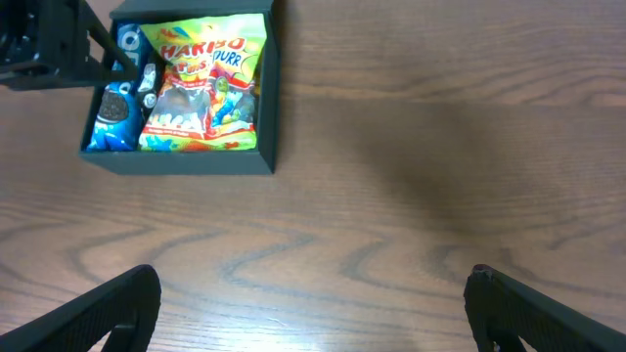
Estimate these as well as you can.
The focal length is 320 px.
From where the picture was taken, pixel (x=160, y=133) is about 33.9 cm away.
Taking depth into account, pixel (x=425, y=155) and pixel (x=376, y=221) are 10.2 cm apart.
Pixel (x=376, y=221) sits 36.6 cm from the camera.
The image puts pixel (x=540, y=65) at a depth of 41.1 cm.
Straight-line distance, pixel (x=540, y=65) to pixel (x=167, y=78): 46.6 cm.
From the viewpoint of this photo, pixel (x=425, y=155) is 38.5 cm away.
In camera coordinates, pixel (x=236, y=198) has a depth of 38.6 cm.
